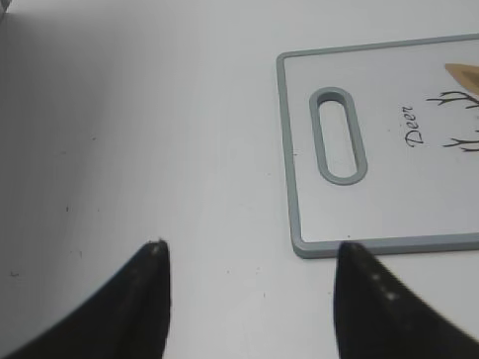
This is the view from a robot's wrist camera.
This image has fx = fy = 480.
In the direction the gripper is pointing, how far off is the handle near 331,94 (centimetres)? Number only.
33.8

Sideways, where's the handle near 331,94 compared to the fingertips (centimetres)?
7.8 to the right

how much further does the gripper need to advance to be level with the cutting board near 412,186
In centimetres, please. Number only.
24.5

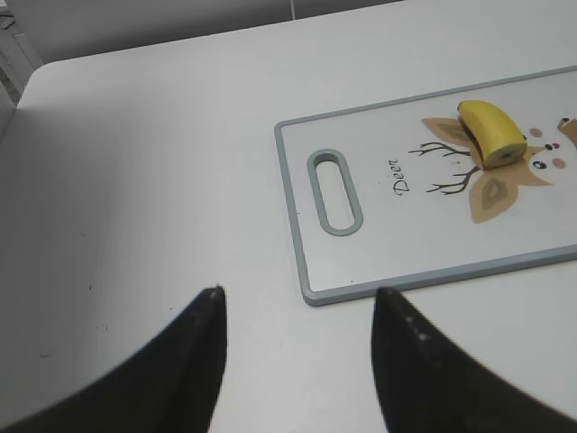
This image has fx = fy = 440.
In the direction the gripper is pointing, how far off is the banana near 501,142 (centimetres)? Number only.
29.6

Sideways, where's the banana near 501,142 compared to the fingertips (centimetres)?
18.6 to the right

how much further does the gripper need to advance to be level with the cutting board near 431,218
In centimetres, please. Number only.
26.2

